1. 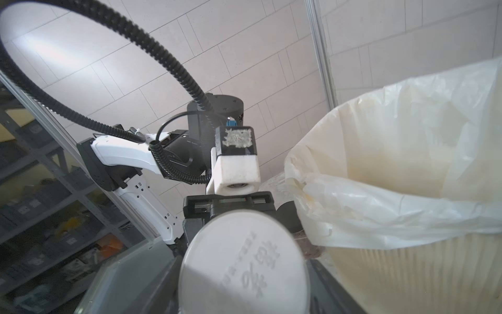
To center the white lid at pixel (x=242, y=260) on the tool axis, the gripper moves 0.1 cm left and 1.5 cm up.
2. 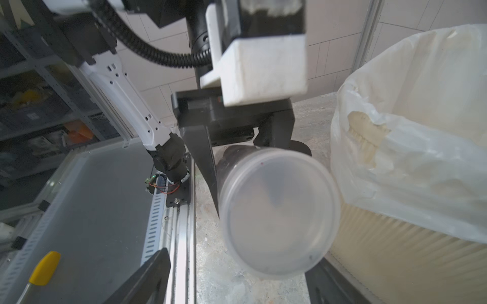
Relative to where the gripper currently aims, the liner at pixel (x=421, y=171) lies 12.5 cm right and 3.1 cm up.
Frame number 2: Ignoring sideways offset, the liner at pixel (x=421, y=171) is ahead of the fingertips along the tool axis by 3.9 cm.
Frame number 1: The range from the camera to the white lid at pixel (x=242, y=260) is 8.1 cm.
